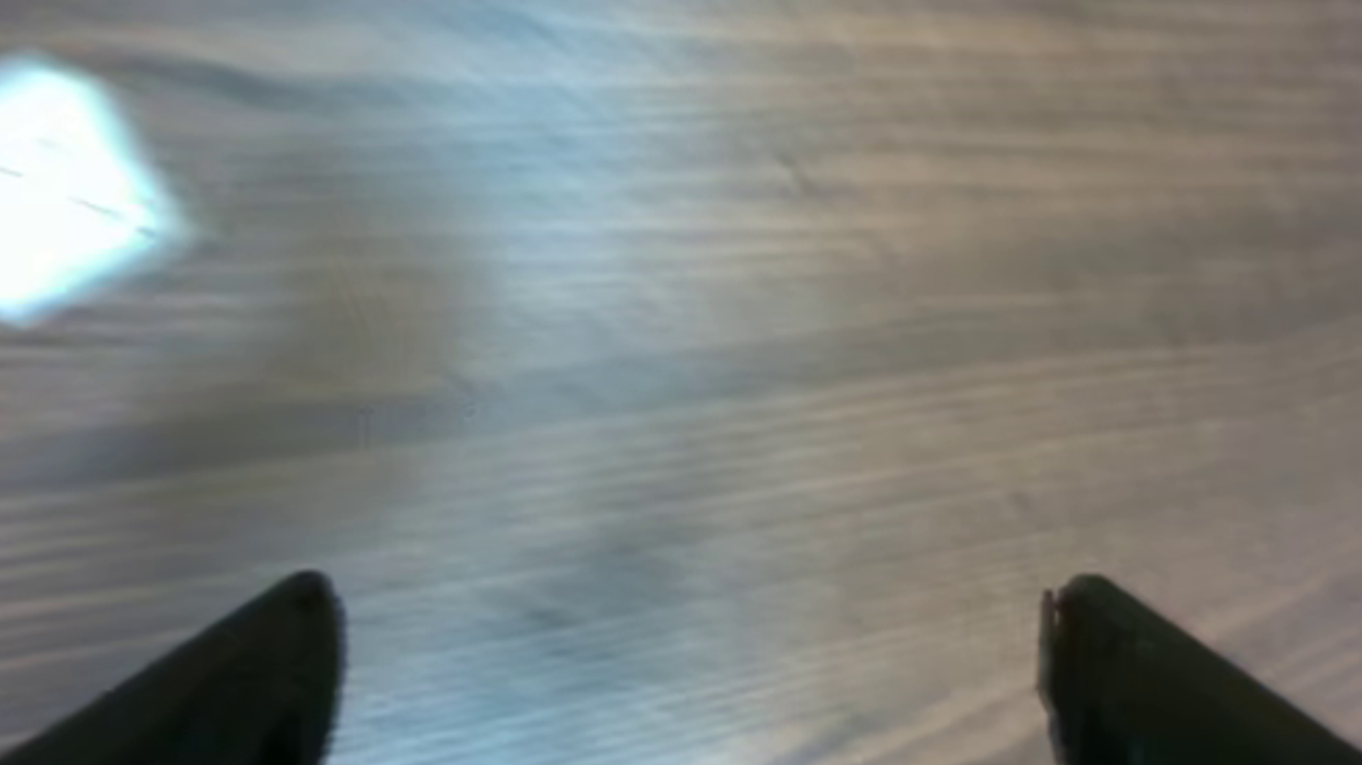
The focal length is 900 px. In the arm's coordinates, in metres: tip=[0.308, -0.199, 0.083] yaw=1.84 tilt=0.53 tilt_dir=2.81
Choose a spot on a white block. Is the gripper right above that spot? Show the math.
White block: at (1, 169)
Where the gripper would land: (539, 458)
Offset right in the image ≈ -0.084 m
Offset up in the image ≈ 0.052 m
Image right, in the arm's axes = (cos(yaw), sin(yaw)) = (cos(1.84), sin(1.84)) = (-0.266, 0.964)
Image up, in the arm's axes = (-sin(yaw), cos(yaw)) = (-0.964, -0.266)
Move = offset right × image right + offset up × image up = -0.084 × (-0.266, 0.964) + 0.052 × (-0.964, -0.266) = (-0.028, -0.095) m
New position = tip + move = (0.308, -0.199) + (-0.028, -0.095) = (0.280, -0.294) m
Distance to move = √((-0.028)² + (-0.095)²) = 0.099 m
Lined up (within 0.02 m)? 0.099 ≥ 0.02, so no
